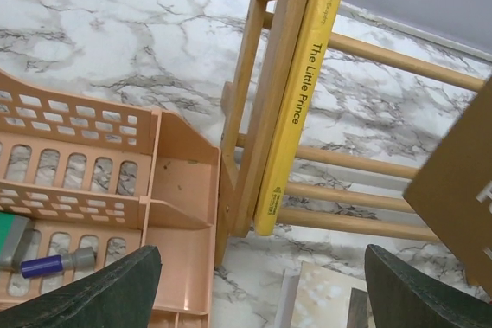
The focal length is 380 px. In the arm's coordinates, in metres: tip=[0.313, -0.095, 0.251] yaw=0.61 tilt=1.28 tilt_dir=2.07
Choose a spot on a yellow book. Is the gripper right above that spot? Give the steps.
Yellow book: at (297, 86)
Going straight down, the gripper lands at: (189, 308)
Offset right in the image ≈ 0.033 m
Offset up in the image ≈ 0.115 m
Image right, in the arm's axes = (cos(yaw), sin(yaw)) = (cos(0.61), sin(0.61)) = (0.820, 0.573)
Image up, in the arm's axes = (-sin(yaw), cos(yaw)) = (-0.573, 0.820)
Move = offset right * image right + offset up * image up = 0.033 * (0.820, 0.573) + 0.115 * (-0.573, 0.820) = (-0.039, 0.113) m
Goal = tip + move = (0.313, -0.095) + (-0.039, 0.113) = (0.274, 0.018) m
Length of the move = sqrt((-0.039)^2 + 0.113^2) = 0.120 m
Lined up (within 0.02 m)? 0.120 >= 0.02, so no
